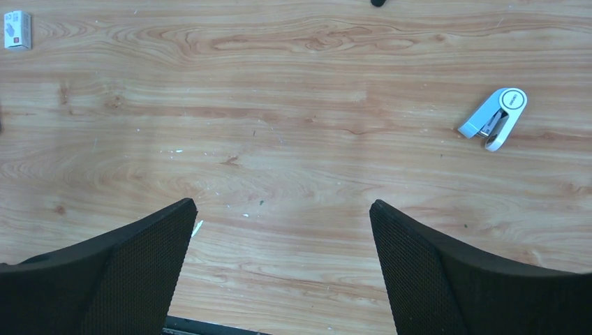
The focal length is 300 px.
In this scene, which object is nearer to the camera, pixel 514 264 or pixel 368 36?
pixel 514 264

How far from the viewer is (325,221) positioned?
0.36 m

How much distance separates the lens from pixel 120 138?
0.42 meters

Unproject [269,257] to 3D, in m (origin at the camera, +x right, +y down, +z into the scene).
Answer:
(-0.028, 0.111, 0.365)

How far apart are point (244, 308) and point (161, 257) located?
287 millimetres

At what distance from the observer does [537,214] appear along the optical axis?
12.57 inches

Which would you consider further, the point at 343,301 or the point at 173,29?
the point at 173,29

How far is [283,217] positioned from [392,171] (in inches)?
5.56

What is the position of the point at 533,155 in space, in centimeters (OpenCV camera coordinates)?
(26.3, -1.1, 32.5)

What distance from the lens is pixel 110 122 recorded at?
0.42 metres

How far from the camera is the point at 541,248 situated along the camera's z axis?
31.6 centimetres

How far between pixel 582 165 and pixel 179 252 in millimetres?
404

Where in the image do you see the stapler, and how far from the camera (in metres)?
[494,119], 0.317 metres

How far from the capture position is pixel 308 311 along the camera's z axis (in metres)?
0.35

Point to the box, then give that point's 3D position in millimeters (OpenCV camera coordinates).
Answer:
(17, 30), at (-411, -202, 445)

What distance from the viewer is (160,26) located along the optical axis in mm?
422

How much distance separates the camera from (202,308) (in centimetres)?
37.4

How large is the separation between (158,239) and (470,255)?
0.10 m

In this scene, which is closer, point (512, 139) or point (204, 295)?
point (512, 139)
